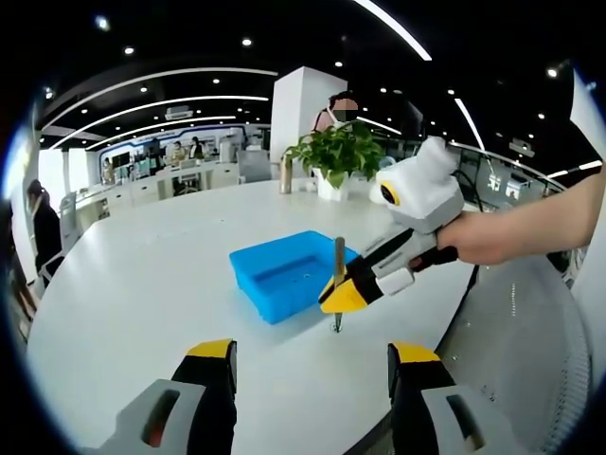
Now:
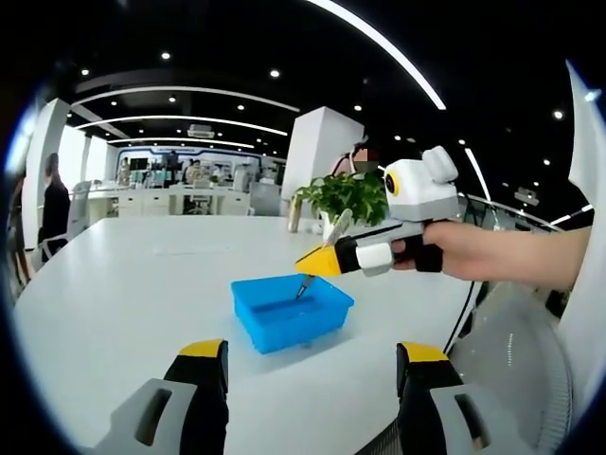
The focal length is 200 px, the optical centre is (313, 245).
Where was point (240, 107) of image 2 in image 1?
[216, 81]
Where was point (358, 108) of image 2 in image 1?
[339, 64]
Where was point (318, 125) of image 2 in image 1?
[299, 85]
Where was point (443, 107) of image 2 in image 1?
[429, 58]
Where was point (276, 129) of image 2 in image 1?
[255, 96]
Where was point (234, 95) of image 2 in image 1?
[207, 70]
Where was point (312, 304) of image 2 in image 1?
[316, 264]
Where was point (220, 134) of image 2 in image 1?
[198, 111]
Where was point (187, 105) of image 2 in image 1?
[159, 91]
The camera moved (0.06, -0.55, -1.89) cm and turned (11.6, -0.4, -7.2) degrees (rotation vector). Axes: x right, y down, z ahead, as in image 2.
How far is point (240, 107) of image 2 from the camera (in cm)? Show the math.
In image 1: (216, 81)
Lens distortion: too large to triangulate
Depth by eye ≈ 320.8 cm
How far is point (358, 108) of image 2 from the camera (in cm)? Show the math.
In image 1: (339, 64)
Lens distortion: too large to triangulate
Depth by eye ≈ 274.0 cm
